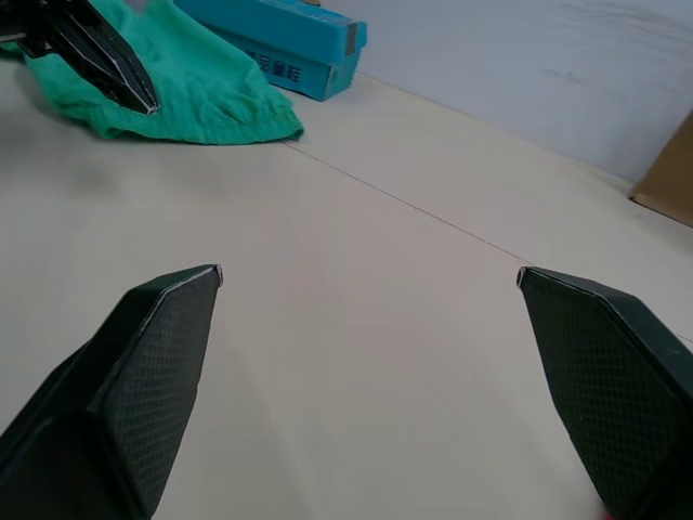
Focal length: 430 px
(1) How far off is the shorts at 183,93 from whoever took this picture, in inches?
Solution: 14.7in
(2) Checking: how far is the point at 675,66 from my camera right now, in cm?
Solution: 58.1cm
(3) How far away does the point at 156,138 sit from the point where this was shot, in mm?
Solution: 338mm
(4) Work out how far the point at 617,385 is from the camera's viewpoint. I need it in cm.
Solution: 6.5cm
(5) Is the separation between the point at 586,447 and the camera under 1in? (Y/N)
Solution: N
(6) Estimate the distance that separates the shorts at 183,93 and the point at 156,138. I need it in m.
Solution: 0.059m
